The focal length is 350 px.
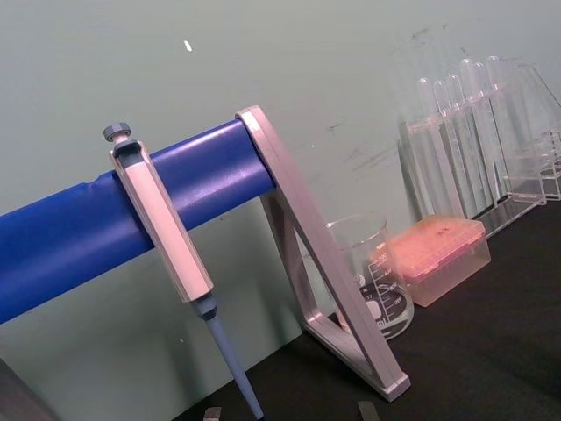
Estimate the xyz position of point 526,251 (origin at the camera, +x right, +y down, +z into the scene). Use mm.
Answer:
(349, 66, 489)

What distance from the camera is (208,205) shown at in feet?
0.896

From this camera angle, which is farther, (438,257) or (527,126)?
(527,126)

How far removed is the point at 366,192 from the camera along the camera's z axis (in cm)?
55.0

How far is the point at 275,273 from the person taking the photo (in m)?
0.491

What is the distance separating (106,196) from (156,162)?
0.043 metres

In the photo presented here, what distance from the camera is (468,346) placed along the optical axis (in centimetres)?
37.6

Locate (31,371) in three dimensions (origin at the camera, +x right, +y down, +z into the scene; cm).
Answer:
(-28.1, 18.6, 38.4)

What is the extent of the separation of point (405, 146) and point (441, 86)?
0.121 metres

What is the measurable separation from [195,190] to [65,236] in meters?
0.094

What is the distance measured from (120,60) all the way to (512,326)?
544mm

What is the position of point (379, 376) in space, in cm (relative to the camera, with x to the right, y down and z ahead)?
(9.6, 16.9, 33.9)

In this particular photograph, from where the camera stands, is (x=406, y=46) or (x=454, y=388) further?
(x=406, y=46)

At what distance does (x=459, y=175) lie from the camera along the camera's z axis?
23.30 inches

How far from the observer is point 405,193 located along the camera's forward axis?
0.580 meters

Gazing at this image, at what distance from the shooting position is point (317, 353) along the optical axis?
45.2 centimetres

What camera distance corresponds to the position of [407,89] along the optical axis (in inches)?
22.27

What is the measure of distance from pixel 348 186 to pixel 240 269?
20.8 cm

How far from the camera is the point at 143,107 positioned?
16.52 inches

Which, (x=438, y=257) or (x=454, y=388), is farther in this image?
(x=438, y=257)

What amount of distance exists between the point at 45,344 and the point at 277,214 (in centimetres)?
30.1

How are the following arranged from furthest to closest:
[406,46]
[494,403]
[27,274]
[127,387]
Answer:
[406,46], [127,387], [494,403], [27,274]

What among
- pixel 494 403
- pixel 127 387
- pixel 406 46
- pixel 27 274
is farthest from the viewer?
pixel 406 46
